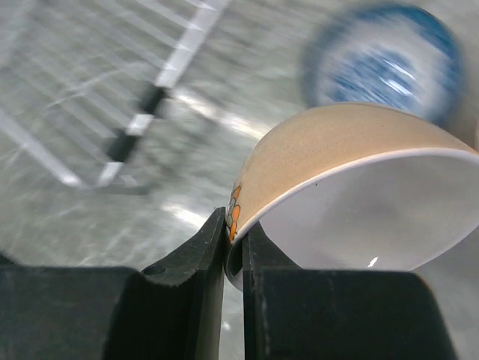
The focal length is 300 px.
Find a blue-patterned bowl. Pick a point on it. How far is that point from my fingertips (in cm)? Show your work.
Where the fingertips would meet: at (234, 215), depth: about 14.9 cm
Blue-patterned bowl: at (382, 63), depth: about 27.5 cm
Forward = object depth - fingertip depth = 27.5 - 14.9 = 12.6 cm
Right of the fingertips: about 13.4 cm
Down from the fingertips: about -12.6 cm
Straight-line distance = sqrt(forward^2 + right^2 + down^2) = sqrt(12.6^2 + 13.4^2 + (-12.6)^2) = 22.3 cm
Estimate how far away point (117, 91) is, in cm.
36.8
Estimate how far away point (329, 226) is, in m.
0.169
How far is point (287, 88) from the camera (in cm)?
31.2
